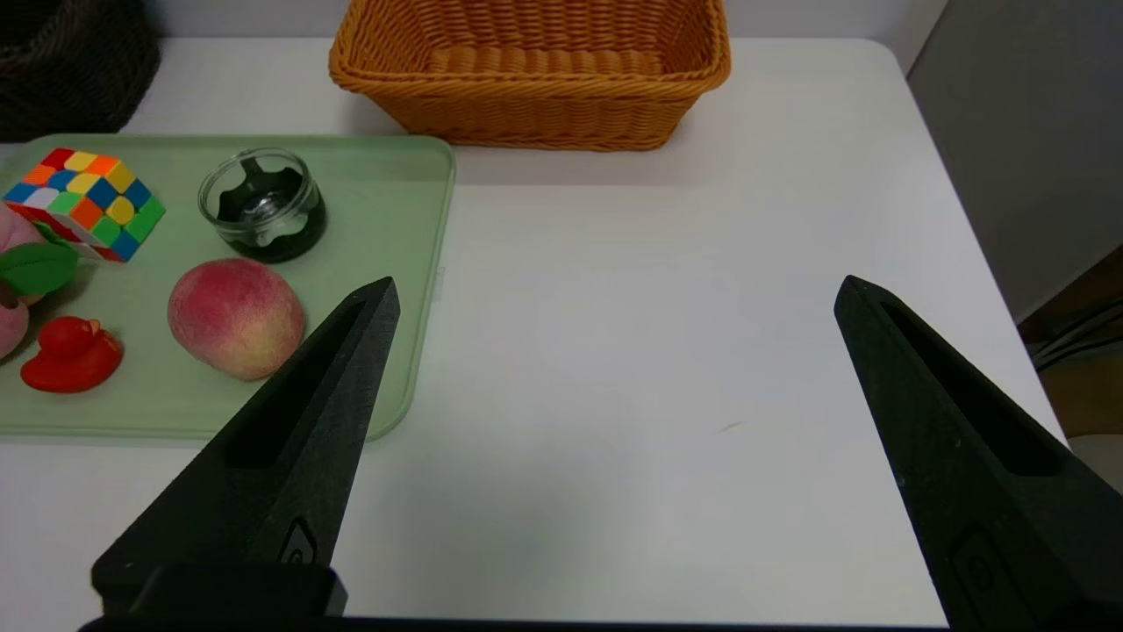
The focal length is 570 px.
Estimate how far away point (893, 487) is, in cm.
32.5
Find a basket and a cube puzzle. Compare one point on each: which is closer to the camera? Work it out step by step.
Basket: pixel (575, 51), depth ≈ 54.2 cm
Cube puzzle: pixel (80, 194), depth ≈ 38.8 cm
Comparison: 38.8 < 54.2
Closer to the camera: cube puzzle
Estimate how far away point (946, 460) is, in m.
0.080
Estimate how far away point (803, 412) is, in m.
0.352
